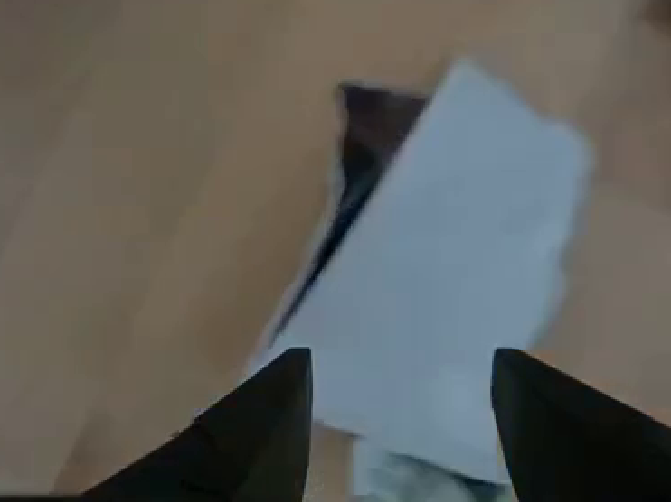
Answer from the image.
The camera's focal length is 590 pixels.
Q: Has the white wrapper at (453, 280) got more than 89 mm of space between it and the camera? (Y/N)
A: Y
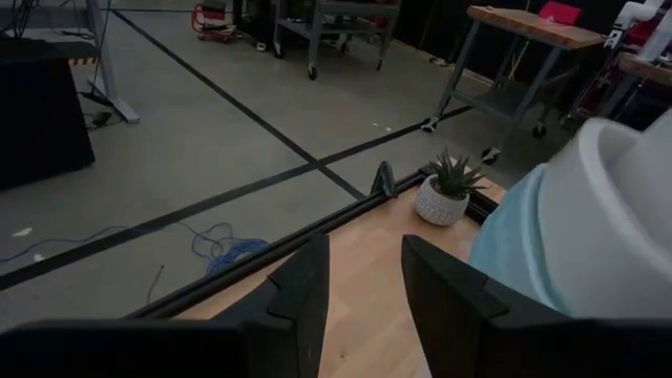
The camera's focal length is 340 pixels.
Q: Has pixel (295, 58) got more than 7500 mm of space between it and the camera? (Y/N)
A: N
